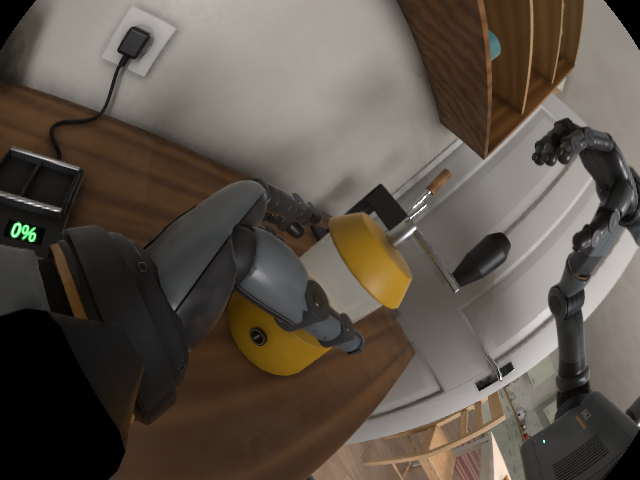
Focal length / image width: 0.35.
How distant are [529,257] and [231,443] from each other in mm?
883

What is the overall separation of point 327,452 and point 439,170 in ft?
2.869

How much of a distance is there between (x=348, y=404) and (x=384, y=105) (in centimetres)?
56.6

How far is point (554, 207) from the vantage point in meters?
0.467

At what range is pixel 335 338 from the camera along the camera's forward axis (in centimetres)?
12.4

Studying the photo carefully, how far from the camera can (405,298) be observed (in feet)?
2.449

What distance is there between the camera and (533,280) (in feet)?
1.631

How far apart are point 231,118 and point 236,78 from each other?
0.241ft

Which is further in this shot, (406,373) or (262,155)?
(406,373)

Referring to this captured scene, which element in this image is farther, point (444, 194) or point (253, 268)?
point (444, 194)

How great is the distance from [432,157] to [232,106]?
670 mm

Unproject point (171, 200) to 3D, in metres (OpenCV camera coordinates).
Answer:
(-0.181, -0.048, 0.229)

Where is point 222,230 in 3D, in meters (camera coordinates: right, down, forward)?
(-0.035, -0.003, 0.076)

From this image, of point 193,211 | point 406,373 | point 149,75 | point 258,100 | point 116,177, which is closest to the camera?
point 193,211

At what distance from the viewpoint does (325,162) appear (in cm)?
51.4

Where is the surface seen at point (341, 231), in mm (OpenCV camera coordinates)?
(16, -6, 162)

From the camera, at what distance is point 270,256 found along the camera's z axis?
0.087 meters

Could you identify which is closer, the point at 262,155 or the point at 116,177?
the point at 116,177

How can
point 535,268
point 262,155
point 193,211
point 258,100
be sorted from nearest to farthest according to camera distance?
point 193,211, point 258,100, point 262,155, point 535,268

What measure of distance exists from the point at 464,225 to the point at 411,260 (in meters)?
0.232

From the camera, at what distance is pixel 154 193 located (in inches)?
8.33

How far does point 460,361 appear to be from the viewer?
0.590 metres

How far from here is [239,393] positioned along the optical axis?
0.495 feet
